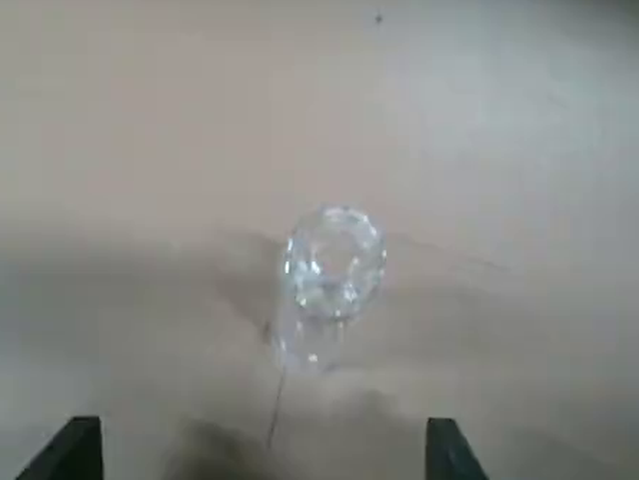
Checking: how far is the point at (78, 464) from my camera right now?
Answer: 12.2 cm
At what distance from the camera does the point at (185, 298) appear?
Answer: 19.7 cm
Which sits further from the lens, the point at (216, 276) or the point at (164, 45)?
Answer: the point at (164, 45)
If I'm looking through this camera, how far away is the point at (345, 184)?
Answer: 22.5 cm
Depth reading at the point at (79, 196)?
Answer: 21.0 cm
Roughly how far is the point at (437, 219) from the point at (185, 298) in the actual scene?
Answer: 10.2 cm
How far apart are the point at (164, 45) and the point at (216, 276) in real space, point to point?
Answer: 11.4 cm
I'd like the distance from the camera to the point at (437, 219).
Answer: 22.2 cm
